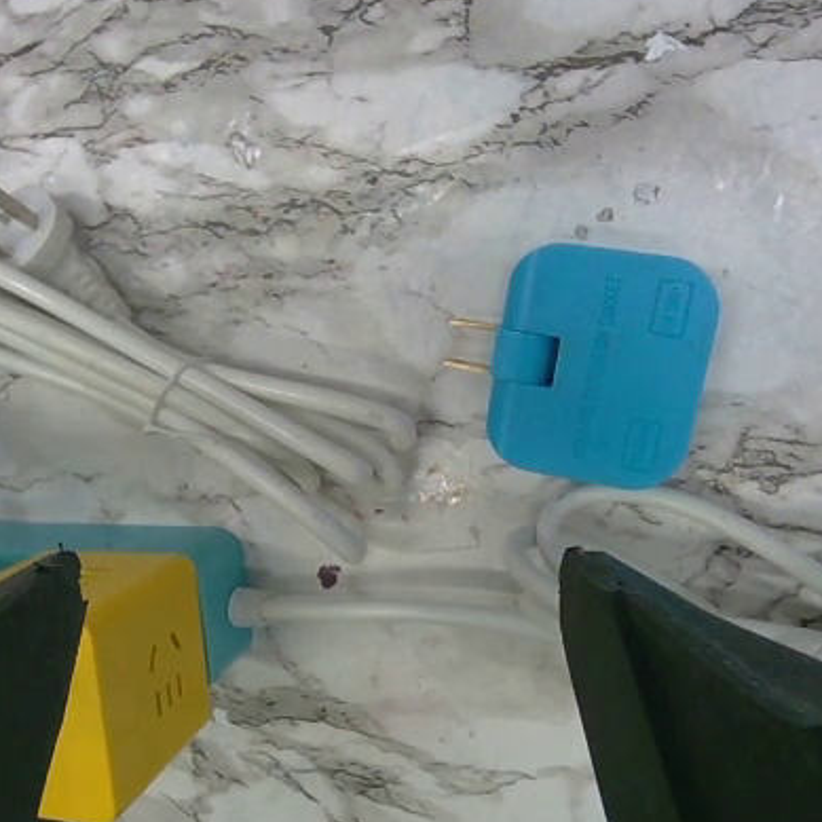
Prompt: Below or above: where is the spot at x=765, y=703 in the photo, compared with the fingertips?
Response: below

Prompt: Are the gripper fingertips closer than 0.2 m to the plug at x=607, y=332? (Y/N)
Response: Y

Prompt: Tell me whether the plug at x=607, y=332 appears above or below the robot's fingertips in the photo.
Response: above

